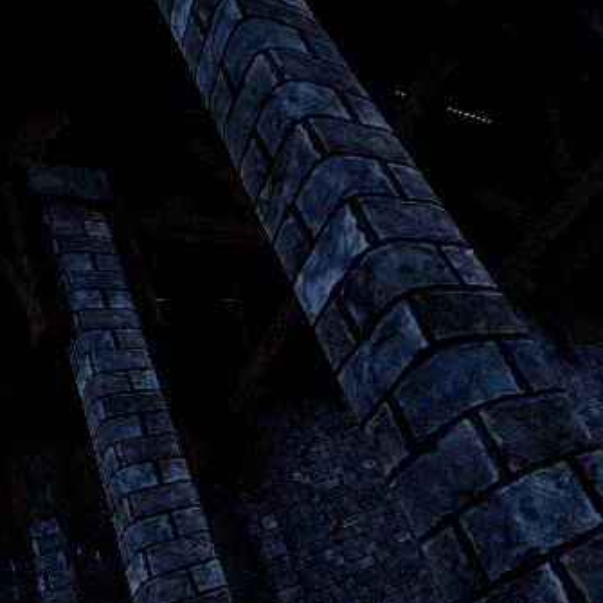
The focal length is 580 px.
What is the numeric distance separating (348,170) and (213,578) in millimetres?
3092

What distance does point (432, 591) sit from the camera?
9.68 m

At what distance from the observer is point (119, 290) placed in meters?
5.30

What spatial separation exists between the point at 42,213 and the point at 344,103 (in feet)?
13.6

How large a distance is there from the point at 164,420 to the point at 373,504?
6979 mm

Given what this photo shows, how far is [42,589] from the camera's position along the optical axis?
303 inches

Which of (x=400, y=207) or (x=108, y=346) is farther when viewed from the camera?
(x=108, y=346)

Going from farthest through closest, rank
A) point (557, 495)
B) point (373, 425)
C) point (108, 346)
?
point (108, 346) → point (373, 425) → point (557, 495)

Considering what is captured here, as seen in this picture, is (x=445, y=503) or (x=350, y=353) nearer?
(x=445, y=503)

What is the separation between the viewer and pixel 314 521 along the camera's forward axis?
9.80m

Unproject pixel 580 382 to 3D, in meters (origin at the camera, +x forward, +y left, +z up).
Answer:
(10.11, -5.31, -1.53)

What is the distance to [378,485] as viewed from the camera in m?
10.8

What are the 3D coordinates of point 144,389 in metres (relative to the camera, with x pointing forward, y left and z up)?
(4.73, 1.18, -0.72)

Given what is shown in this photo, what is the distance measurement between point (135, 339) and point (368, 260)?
3.60m

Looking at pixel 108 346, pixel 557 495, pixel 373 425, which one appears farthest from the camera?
pixel 108 346

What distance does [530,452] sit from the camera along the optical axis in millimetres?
1404

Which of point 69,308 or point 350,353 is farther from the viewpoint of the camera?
point 69,308

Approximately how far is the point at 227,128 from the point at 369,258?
1.08 meters

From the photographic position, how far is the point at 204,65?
274cm

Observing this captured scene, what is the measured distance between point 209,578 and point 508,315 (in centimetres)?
306

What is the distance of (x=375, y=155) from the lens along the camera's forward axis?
2128 millimetres

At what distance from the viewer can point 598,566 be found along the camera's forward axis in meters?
1.22

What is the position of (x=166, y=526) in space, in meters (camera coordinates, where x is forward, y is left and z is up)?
(4.03, 0.90, -1.56)
